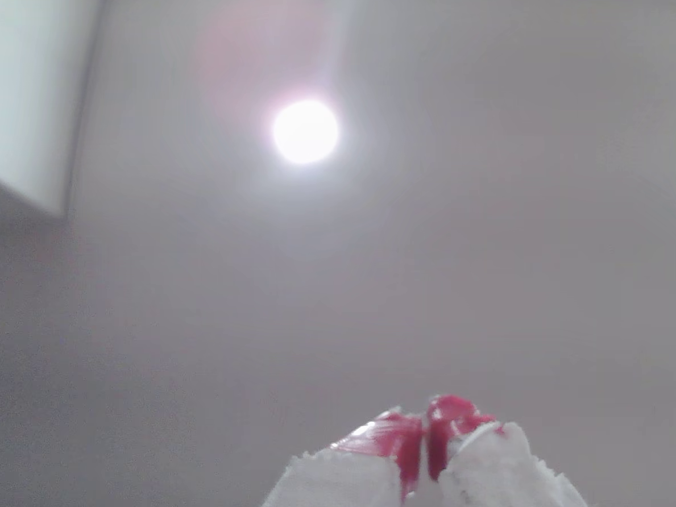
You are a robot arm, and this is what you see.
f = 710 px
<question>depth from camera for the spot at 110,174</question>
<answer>125.1cm</answer>
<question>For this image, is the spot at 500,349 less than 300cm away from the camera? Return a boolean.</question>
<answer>true</answer>
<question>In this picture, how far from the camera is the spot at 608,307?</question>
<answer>113.5cm</answer>
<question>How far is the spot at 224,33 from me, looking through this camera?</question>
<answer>127.4cm</answer>
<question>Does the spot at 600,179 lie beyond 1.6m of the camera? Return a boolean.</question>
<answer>false</answer>
